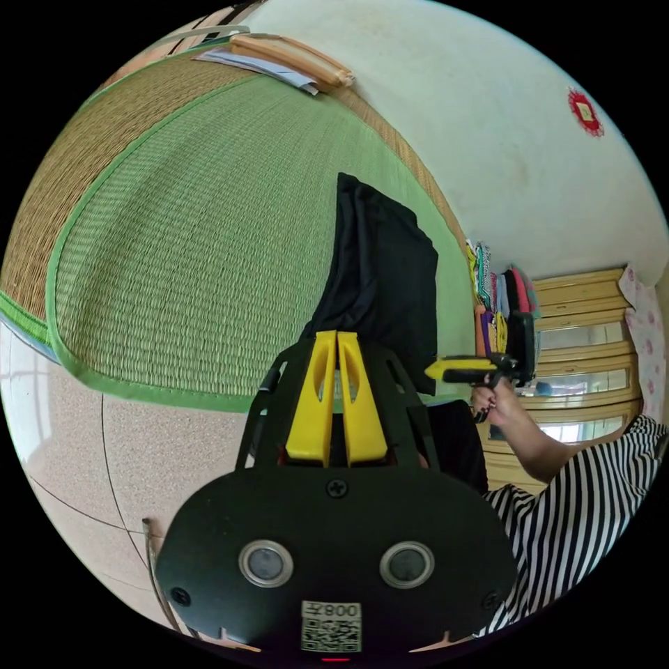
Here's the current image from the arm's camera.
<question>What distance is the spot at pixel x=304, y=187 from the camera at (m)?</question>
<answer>Around 0.25 metres.</answer>
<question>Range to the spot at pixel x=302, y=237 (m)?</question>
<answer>Around 0.24 metres.</answer>
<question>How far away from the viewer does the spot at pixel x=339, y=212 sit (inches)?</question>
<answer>Around 11 inches.</answer>
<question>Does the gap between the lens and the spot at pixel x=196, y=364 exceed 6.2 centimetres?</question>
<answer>Yes.</answer>
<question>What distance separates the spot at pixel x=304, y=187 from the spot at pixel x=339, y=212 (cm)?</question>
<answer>Around 7 centimetres.</answer>
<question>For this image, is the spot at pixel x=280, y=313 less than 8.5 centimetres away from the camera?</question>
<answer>No.</answer>
